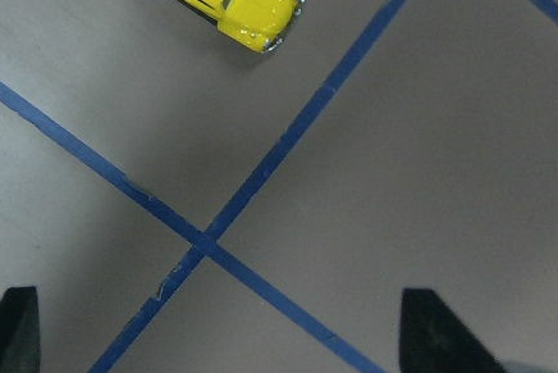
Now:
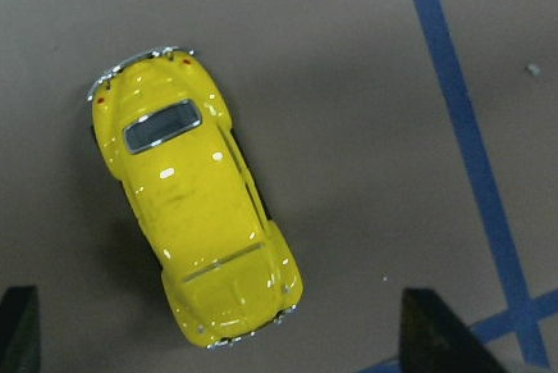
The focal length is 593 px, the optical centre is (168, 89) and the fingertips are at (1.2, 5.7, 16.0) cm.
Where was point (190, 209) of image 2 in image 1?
out of view
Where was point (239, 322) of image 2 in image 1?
[277, 23]
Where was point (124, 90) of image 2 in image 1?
out of view
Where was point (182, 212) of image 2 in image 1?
out of view
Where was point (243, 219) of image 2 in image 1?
out of view
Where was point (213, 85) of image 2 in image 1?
out of view
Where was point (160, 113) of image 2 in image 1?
out of view
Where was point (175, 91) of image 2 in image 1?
out of view
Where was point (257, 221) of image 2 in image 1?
out of view
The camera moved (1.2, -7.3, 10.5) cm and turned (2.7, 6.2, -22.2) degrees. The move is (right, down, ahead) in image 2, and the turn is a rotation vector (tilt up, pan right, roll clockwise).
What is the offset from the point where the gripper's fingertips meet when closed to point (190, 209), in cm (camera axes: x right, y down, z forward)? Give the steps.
Same point in image 1: out of view, so can't triangulate
Depth by eye ≈ 19.4 cm
Right of the camera = (x − centre x) × depth ÷ focal length = (190 − 168) × 19.4 ÷ 593 = 0.7 cm
Down from the camera = (y − centre y) × depth ÷ focal length = (209 − 89) × 19.4 ÷ 593 = 3.9 cm
From the fingertips = (right, down, depth) − fingertips = (0.7, 3.9, 19.4) − (1.2, 5.7, 16.0) = (-0.5, -1.8, 3.4) cm
If I closed now, would that point be between the fingertips? no
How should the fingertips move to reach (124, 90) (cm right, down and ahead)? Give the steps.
Same point in image 1: out of view, so can't triangulate
Depth by eye ≈ 20.1 cm
Right of the camera = (x − centre x) × depth ÷ focal length = (124 − 168) × 20.1 ÷ 593 = -1.5 cm
Down from the camera = (y − centre y) × depth ÷ focal length = (90 − 89) × 20.1 ÷ 593 = 0.0 cm
From the fingertips = (right, down, depth) − fingertips = (-1.5, 0.0, 20.1) − (1.2, 5.7, 16.0) = (-2.7, -5.7, 4.1) cm
If I closed now, would that point be between the fingertips? no
